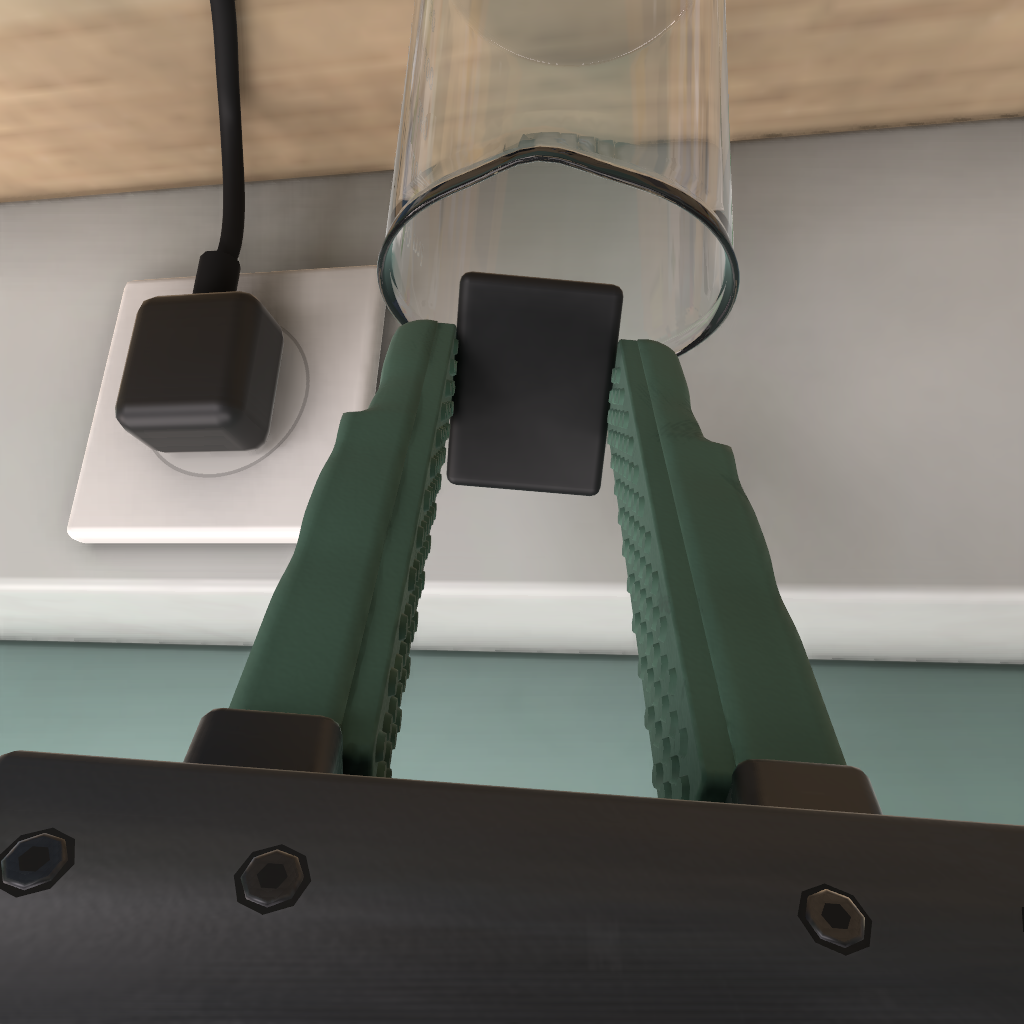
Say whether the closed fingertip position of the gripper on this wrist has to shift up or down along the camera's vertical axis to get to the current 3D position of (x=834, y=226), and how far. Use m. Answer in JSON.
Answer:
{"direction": "up", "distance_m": 0.052}

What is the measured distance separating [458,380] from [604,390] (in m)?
0.03

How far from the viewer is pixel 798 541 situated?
21.2cm

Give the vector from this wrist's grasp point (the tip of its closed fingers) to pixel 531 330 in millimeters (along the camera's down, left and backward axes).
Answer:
(-6, 1, 7)

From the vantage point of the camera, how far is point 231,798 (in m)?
0.06

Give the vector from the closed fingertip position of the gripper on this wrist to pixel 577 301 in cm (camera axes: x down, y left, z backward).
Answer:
(-1.1, -0.8, 0.9)

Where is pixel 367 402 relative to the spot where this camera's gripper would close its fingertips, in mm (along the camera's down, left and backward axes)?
(-3, 44, -73)

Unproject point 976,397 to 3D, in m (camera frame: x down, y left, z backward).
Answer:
(-0.028, -0.115, -0.216)

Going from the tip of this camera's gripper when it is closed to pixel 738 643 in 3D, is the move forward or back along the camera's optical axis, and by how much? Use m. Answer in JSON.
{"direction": "back", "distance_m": 0.073}

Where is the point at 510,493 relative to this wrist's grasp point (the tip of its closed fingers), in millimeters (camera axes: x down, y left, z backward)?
(22, 4, -64)

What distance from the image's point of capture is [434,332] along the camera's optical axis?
155mm

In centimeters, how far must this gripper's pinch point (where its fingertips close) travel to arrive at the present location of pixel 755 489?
8.0

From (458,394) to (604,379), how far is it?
2.7 centimetres

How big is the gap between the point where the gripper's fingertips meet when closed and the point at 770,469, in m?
0.08

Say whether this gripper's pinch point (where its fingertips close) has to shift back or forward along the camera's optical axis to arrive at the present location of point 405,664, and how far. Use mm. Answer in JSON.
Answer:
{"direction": "back", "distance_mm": 67}

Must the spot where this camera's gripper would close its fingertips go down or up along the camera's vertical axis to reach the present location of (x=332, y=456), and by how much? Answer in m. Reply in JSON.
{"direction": "down", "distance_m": 0.019}

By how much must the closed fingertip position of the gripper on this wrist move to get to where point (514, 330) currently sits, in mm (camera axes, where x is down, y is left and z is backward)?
(-6, 4, 7)

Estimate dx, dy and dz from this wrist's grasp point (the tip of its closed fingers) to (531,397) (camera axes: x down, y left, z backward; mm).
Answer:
(6, 0, 4)

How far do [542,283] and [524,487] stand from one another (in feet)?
0.12

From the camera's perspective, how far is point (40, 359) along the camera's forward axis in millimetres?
274
